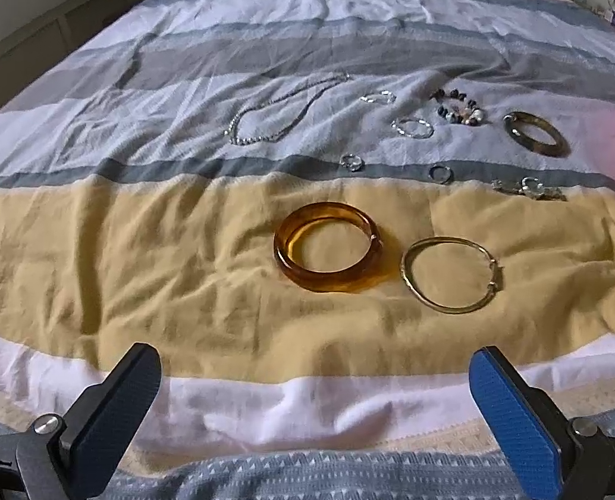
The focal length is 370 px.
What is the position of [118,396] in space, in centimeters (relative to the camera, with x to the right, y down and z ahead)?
(-4.9, 3.8, 8.1)

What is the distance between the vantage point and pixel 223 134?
0.351 metres

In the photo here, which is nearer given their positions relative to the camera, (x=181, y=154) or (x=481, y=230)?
(x=481, y=230)

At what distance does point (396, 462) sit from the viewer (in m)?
0.157

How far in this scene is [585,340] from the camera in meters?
0.188

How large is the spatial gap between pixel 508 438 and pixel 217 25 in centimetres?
75.6

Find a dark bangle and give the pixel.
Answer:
[536,134]

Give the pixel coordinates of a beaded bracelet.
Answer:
[457, 110]

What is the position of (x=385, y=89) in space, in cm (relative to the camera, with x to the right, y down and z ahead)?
(9.1, -18.7, 39.4)

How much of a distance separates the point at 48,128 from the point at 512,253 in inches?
22.54

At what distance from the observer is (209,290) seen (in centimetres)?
24.5

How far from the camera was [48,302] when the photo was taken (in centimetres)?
24.6

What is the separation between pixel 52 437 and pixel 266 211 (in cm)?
23.4

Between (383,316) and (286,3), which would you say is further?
(286,3)

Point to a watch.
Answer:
[530, 188]

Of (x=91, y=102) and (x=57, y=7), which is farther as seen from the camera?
(x=57, y=7)

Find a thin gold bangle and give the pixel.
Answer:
[451,274]

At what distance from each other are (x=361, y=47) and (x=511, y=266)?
16.09 inches

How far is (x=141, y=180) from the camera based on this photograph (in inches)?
12.42

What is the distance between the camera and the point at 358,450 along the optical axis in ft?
0.565

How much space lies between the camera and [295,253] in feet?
0.835

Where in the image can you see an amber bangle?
(329, 247)

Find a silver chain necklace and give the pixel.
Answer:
(279, 116)
